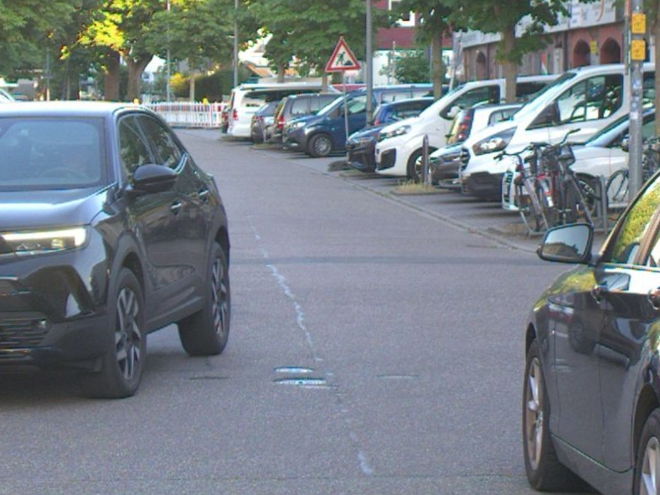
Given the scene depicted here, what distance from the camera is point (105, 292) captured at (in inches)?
563

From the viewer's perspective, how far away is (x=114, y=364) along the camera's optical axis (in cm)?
1440

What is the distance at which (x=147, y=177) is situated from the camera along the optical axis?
15.5 meters

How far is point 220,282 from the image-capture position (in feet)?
53.1

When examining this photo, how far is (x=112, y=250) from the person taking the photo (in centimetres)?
1442

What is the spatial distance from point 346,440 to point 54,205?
2.33m

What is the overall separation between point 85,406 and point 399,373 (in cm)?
238

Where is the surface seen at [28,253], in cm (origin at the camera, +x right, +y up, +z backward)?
(-150, -3, -1423)

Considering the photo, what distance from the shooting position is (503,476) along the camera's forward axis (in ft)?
38.9

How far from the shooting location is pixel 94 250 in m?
14.3

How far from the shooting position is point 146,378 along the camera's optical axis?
14.7m

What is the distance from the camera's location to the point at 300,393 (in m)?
15.0

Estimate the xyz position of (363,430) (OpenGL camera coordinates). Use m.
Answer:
(0.15, -0.85, -13.47)

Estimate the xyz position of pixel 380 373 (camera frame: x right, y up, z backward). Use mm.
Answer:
(283, -703, -16231)
